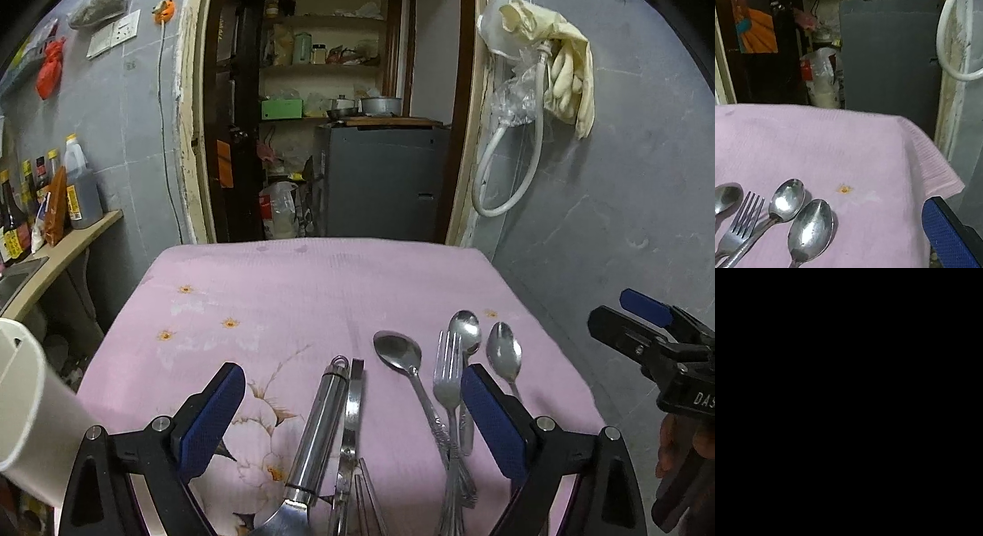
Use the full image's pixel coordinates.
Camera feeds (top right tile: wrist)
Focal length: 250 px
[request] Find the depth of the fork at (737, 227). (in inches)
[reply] 8.0 in
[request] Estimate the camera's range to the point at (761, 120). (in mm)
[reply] 346 mm
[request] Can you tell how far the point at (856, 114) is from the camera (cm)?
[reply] 35.2 cm
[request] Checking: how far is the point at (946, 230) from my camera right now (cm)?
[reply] 8.9 cm
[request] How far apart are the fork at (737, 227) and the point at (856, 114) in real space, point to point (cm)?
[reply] 21.9 cm
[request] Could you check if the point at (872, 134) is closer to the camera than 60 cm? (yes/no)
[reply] Yes
